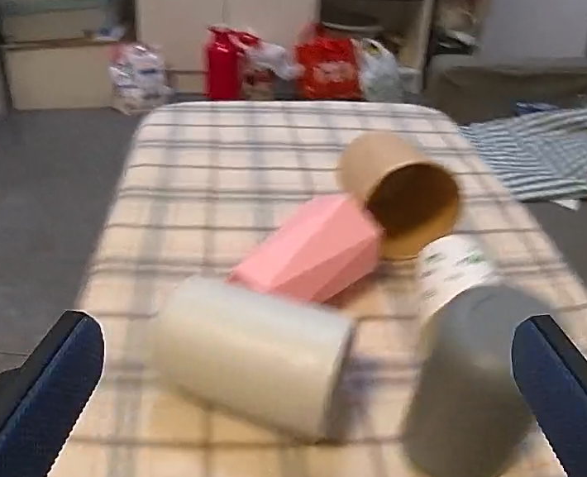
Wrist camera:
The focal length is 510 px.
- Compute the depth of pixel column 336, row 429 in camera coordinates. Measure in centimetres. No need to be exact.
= 28
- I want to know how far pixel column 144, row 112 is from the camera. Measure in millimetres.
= 1837
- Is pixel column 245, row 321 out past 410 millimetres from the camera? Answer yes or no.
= no
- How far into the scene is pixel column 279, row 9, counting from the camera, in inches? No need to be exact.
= 71
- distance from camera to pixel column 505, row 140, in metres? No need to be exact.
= 1.01
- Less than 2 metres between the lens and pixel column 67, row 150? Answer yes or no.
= yes
